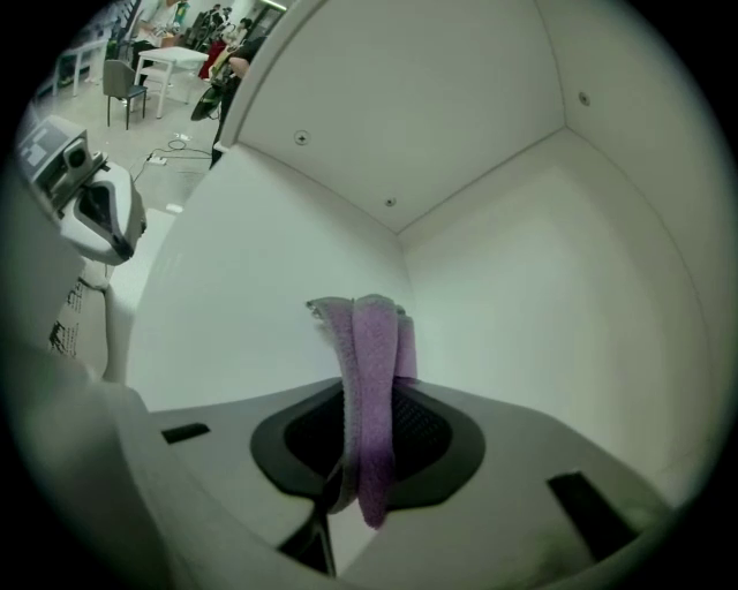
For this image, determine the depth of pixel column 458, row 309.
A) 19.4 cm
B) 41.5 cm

A

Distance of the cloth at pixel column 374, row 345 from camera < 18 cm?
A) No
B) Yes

B

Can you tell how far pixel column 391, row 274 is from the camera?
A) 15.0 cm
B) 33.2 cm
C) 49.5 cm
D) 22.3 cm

D

